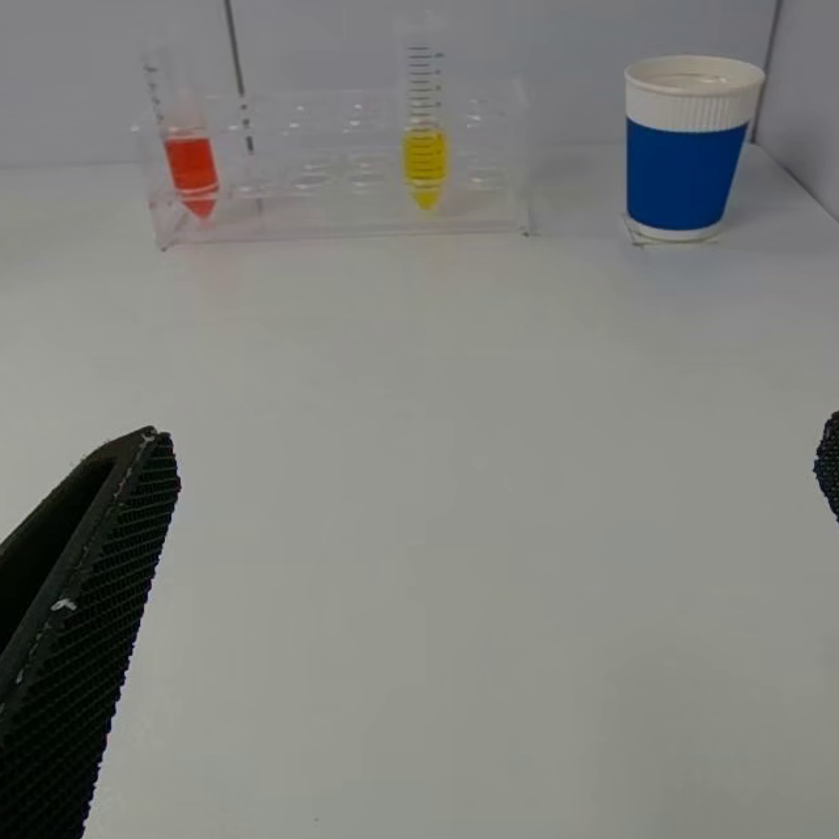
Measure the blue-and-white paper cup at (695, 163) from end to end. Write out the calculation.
True size: about 10.8 cm
Edge pixels: (695, 55), (695, 240)
Size in pixels = 240 - 55 = 185 px
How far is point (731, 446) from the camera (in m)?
0.355
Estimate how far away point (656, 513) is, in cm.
32.3
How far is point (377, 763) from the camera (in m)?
0.243
